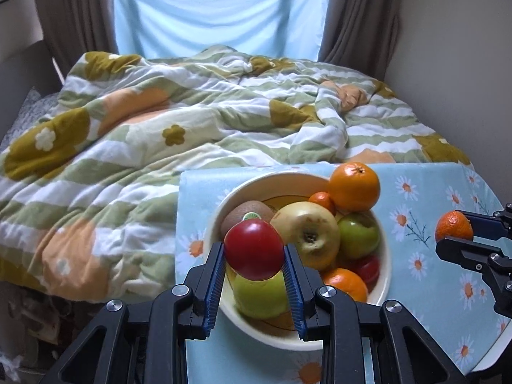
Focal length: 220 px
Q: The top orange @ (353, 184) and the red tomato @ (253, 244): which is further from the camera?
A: The farther one is the top orange.
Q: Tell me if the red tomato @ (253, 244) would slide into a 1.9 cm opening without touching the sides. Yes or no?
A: no
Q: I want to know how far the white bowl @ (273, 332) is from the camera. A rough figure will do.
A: Somewhere near 17 cm.
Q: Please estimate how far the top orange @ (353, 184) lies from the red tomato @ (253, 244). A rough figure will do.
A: My estimate is 15 cm.
